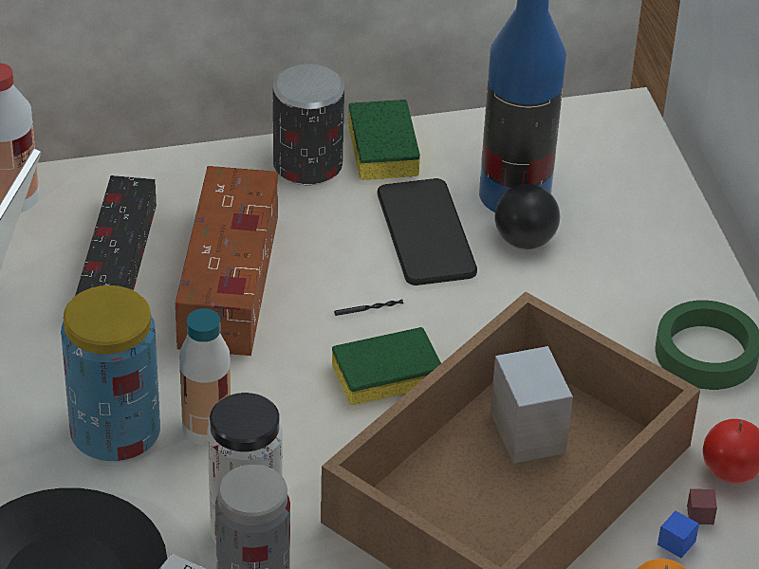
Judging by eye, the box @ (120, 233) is 7 ft from the camera.
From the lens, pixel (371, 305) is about 7 ft away.
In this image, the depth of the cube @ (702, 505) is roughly 7 ft.
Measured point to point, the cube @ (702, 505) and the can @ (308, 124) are 2 ft apart.
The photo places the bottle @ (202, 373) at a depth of 7 ft.
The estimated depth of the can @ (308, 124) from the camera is 8 ft.
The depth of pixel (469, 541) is 7 ft.
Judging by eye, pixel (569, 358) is 7 ft from the camera.
